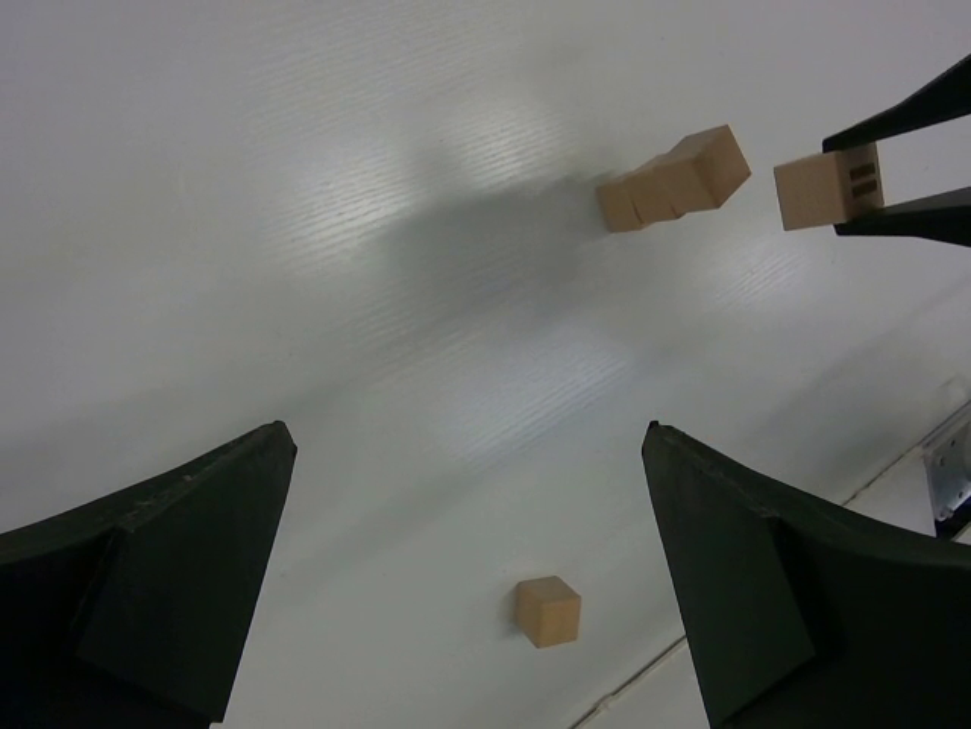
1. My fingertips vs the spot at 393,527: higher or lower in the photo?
Higher.
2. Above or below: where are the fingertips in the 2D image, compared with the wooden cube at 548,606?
Above.
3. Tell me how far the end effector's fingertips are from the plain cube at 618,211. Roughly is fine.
Roughly 25 cm.
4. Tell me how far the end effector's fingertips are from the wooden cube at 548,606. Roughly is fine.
Roughly 25 cm.
